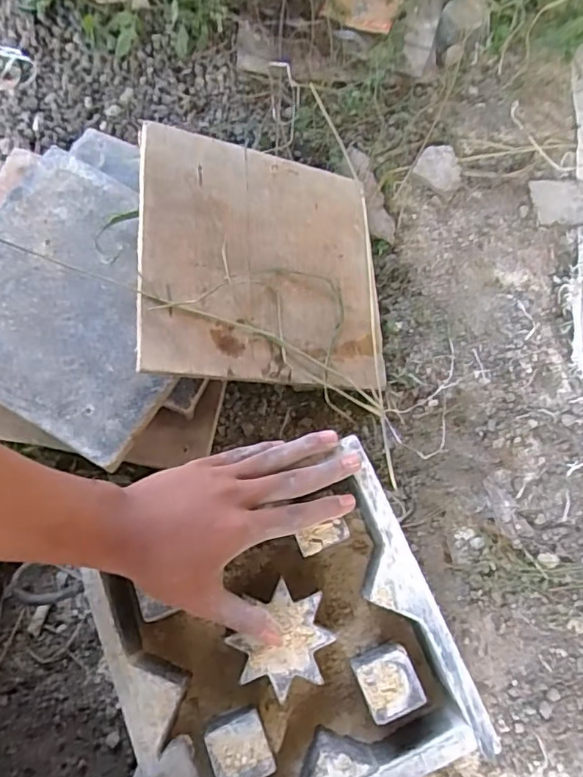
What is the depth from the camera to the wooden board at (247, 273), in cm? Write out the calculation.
Edge pixels: (264, 152), (266, 383)
Real size across the line of sight ≈ 22.5 cm
Size in pixels = √((266 - 264)² + (383 - 152)²) = 231 px
Focal length ≈ 550 px
Depth = focal length × real size / size in pixels = 550 × 22.5 / 231 = 53.6 cm
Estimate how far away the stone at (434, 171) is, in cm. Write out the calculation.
Edge pixels: (412, 169), (461, 169)
Real size across the line of sight ≈ 5.6 cm
Size in pixels = 461 - 412 = 49 px
Depth = focal length × real size / size in pixels = 550 × 5.6 / 49 = 62.9 cm
